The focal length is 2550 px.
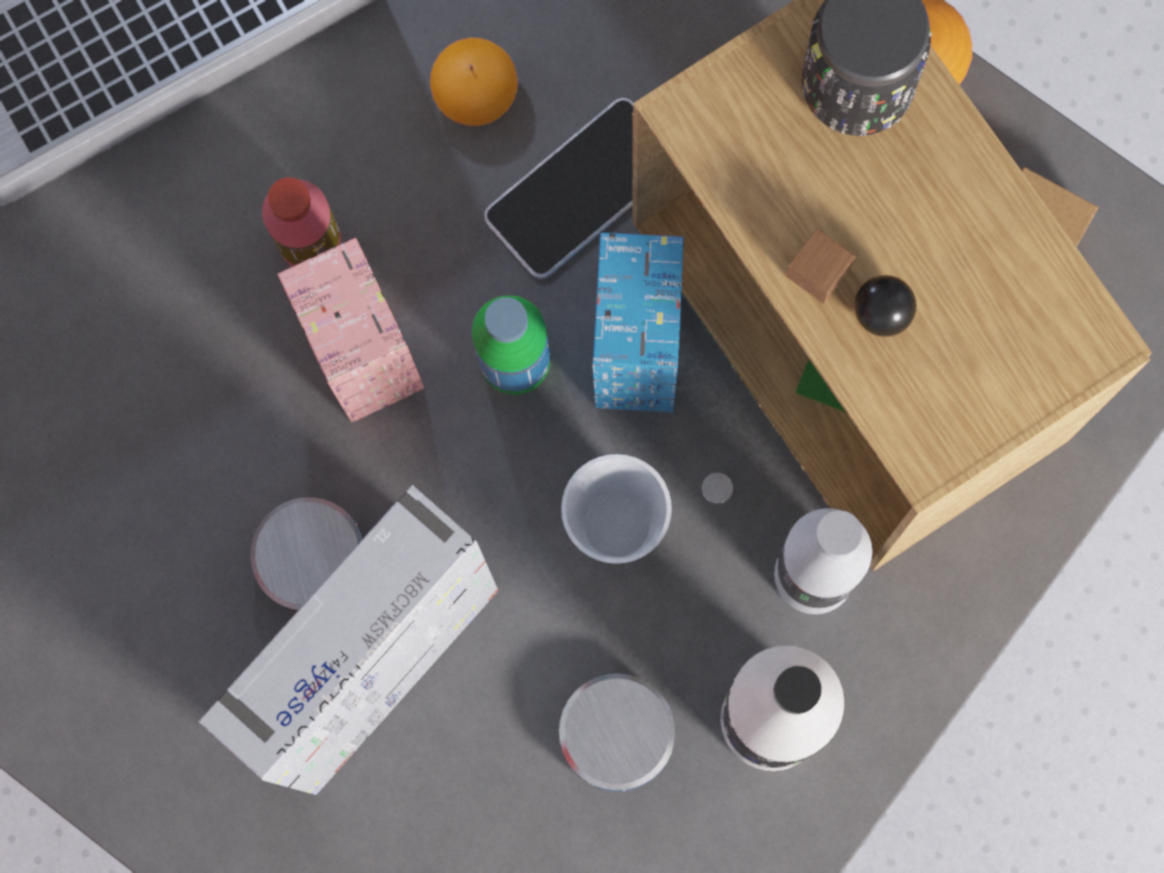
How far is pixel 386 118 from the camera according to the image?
1988 millimetres

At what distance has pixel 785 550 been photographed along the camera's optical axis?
1794 millimetres

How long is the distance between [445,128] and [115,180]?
0.852ft

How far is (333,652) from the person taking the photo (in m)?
1.63

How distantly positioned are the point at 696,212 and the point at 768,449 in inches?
7.55

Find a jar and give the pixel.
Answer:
(865,62)

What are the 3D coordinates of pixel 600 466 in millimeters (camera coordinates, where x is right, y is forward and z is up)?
(14, 1863, -22)

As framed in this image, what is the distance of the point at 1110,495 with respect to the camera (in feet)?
6.32

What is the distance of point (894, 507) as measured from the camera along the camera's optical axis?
192.3 cm

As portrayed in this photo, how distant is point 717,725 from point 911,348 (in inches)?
15.55

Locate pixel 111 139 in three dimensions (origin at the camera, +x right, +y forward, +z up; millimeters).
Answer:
(-350, 1894, 221)

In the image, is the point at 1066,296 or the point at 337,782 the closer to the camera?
the point at 1066,296

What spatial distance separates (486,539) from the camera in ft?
6.33

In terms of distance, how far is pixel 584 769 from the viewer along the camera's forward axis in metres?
1.86

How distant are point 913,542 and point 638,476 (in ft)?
0.70

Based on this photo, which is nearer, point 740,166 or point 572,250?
point 740,166

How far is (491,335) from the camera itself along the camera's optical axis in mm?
1815

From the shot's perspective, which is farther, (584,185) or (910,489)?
(584,185)
